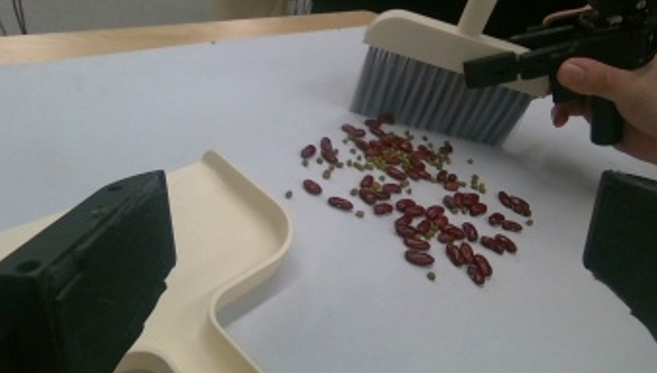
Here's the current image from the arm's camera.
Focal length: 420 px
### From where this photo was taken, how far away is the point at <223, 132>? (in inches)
12.7 in

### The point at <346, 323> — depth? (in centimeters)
21.4 cm

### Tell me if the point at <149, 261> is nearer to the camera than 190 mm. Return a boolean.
true

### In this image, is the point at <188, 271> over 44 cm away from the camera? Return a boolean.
false

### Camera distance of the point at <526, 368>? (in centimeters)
21.6 cm

